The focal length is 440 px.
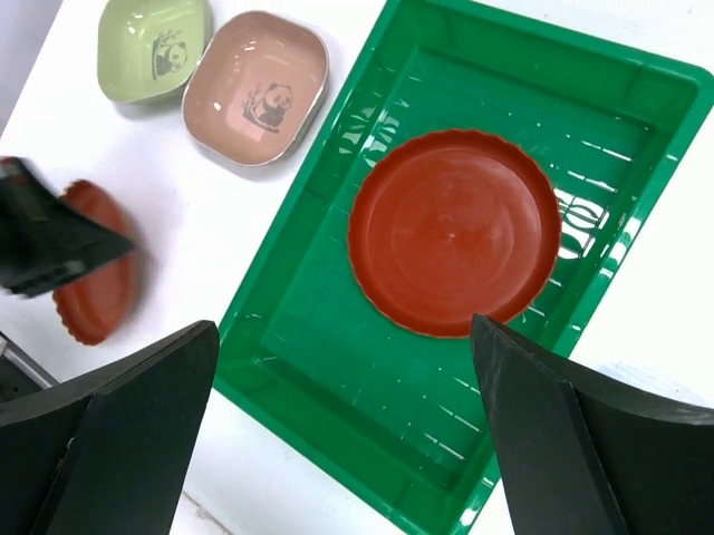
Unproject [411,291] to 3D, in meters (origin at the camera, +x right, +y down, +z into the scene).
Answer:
(0.044, 0.018, 0.376)

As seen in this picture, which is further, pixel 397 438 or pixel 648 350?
pixel 397 438

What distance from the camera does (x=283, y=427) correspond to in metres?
0.346

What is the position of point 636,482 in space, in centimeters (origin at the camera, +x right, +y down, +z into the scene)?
(3.9, 3.0, 6.1)

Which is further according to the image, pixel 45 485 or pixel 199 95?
pixel 199 95

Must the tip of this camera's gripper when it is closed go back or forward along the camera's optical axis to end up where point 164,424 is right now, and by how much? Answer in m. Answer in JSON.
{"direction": "back", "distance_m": 0.041}

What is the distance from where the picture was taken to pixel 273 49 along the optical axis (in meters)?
0.448

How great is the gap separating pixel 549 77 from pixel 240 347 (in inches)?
13.60

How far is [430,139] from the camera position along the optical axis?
371mm

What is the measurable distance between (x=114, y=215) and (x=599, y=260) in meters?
0.455

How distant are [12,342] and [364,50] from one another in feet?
1.764

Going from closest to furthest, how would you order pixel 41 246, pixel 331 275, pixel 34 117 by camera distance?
pixel 41 246, pixel 331 275, pixel 34 117

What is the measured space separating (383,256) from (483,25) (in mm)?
199

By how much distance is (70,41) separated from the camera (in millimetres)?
556

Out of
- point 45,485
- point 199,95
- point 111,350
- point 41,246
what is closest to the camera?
point 45,485

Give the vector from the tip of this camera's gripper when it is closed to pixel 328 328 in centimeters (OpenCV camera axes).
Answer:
(-2.3, 3.3, 25.4)

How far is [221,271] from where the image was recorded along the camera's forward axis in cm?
45.0

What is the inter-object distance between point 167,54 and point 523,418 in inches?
21.79

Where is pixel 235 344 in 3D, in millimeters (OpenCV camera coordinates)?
(-109, 66, 390)

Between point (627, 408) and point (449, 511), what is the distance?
30.1cm

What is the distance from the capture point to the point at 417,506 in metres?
0.327

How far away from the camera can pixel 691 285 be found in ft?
1.051

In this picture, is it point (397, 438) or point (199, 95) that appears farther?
point (199, 95)

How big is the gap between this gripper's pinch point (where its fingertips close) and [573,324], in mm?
203

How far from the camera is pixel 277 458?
0.410 m

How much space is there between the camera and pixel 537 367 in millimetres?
96

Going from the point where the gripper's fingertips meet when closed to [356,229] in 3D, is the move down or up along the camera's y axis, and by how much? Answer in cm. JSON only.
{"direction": "up", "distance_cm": 5.6}
